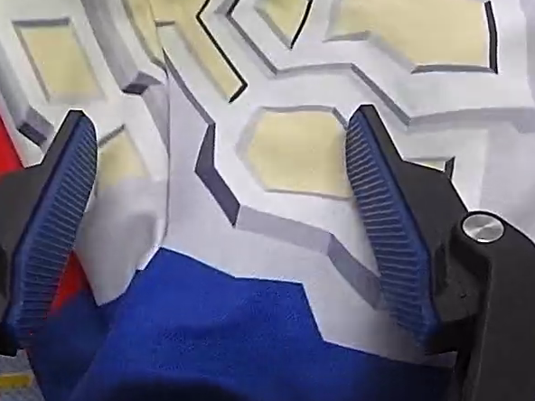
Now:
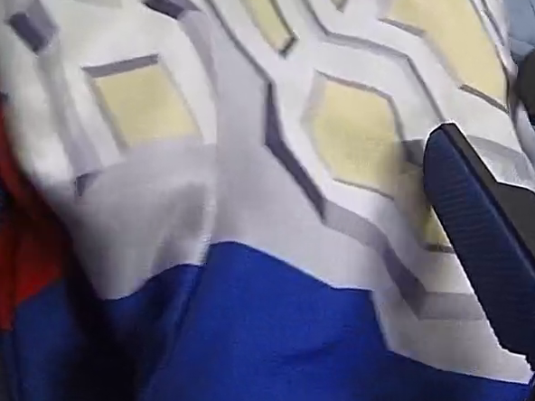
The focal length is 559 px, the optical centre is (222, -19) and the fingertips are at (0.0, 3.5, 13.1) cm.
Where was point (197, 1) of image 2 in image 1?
[161, 77]
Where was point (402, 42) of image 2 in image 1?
[346, 53]
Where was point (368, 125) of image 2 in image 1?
[311, 138]
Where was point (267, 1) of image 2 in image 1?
[222, 60]
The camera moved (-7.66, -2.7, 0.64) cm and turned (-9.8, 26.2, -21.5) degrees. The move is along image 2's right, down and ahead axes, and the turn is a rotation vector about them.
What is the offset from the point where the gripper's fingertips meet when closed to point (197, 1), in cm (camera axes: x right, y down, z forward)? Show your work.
Match in image 1: (161, 77)
Lens distortion: small
Without the rotation = (161, 77) rotated by (9.8, -26.2, 21.5) degrees = (-144, -98)
Shift in x = -144 − 197 = -341 px
Pixels from centre = -144 − 222 = -366 px
Depth = (focal length × move right − pixels from centre × move ahead) ÷ shift = (559 × (-7.66) − (-366) × 0.64) ÷ (-341) = (-4281.94 − (-234.24)) ÷ (-341) = -4047.7 ÷ (-341) = 11.9 cm
Right of the camera = (x − centre x) × depth ÷ focal length = (197 − 222) × 11.9 ÷ 559 = -0.5 cm
Down from the camera = (y − centre y) × depth ÷ focal length = (1 − (-19)) × 11.9 ÷ 559 = 0.4 cm
Offset = (right, down, depth) − fingertips = (-0.5, 0.4, 11.9) − (0.0, 3.5, 13.1) = (-0.5, -3.1, -1.2) cm
Between the fingers? no
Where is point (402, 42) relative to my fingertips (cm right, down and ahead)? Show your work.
Match in image 1: (346, 53)
Lens distortion: small
Without the rotation = (346, 53) rotated by (9.8, -26.2, 21.5) degrees = (74, -50)
Shift in x = 74 − 402 = -328 px
Pixels from centre = 74 − 222 = -148 px
Depth = (focal length × move right − pixels from centre × move ahead) ÷ shift = (559 × (-7.66) − (-148) × 0.64) ÷ (-328) = (-4281.94 − (-94.72)) ÷ (-328) = -4187.22 ÷ (-328) = 12.8 cm
Right of the camera ≈ 4.3 cm
Down from the camera ≈ 1.5 cm
Offset = (right, down, depth) − fingertips = (4.3, 1.5, 12.8) − (0.0, 3.5, 13.1) = (4.3, -2.0, -0.3) cm
Between the fingers? no
